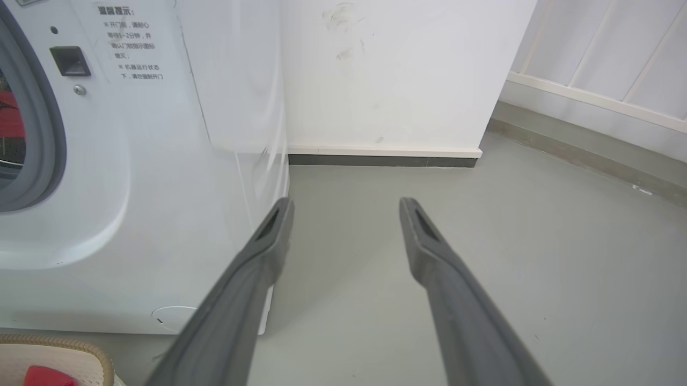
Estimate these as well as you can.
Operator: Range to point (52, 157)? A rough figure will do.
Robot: Point (52, 157) sits about 10 in away.
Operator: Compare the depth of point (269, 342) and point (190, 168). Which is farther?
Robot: I think point (269, 342).
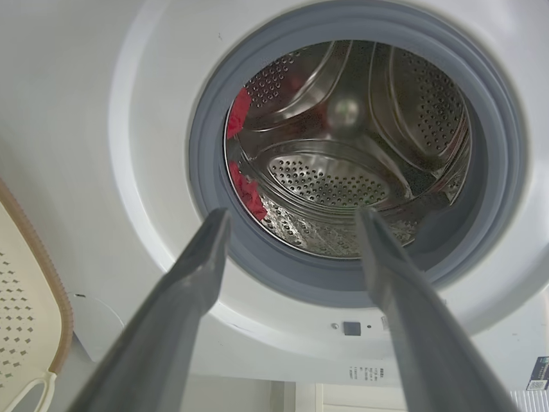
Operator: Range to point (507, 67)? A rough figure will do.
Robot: Point (507, 67) sits about 10 in away.
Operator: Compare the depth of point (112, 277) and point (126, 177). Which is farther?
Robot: I think point (112, 277).
